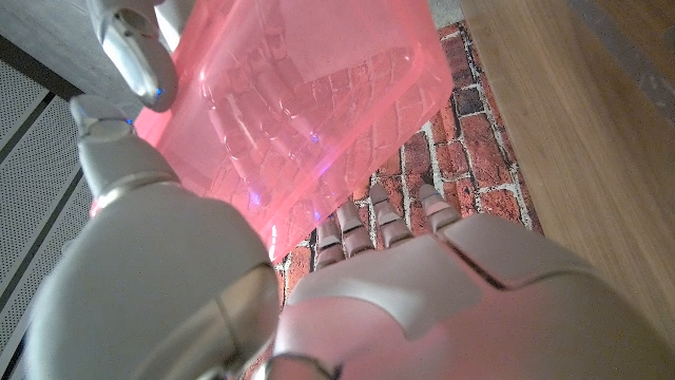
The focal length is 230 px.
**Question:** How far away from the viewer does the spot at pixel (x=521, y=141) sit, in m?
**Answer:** 0.427 meters.

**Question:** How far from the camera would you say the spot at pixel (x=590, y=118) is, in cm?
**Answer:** 26.5 centimeters.

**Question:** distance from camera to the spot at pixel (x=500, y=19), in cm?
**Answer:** 45.1 centimeters.

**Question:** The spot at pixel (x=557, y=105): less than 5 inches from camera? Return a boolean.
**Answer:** False

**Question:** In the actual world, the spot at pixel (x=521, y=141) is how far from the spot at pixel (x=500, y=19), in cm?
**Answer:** 22.4 centimeters.

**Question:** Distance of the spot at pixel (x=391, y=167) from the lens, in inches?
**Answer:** 22.1 inches.

